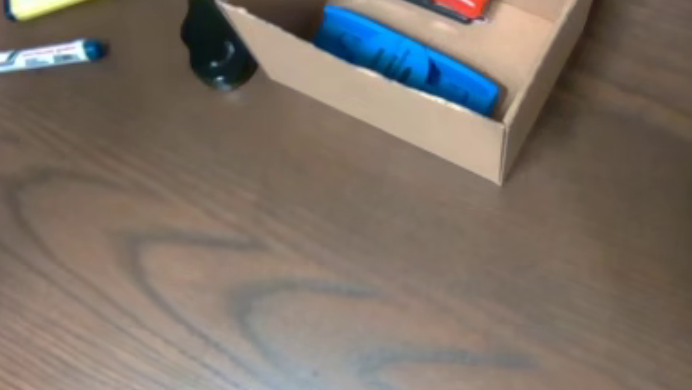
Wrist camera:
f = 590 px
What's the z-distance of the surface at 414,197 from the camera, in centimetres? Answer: 40.6 centimetres
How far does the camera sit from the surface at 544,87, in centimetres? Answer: 36.9 centimetres
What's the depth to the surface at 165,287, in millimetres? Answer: 426 millimetres
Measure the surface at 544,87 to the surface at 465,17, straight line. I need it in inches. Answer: 3.5 inches
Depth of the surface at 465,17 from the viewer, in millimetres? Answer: 424 millimetres
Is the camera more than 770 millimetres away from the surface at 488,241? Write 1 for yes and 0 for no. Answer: 0
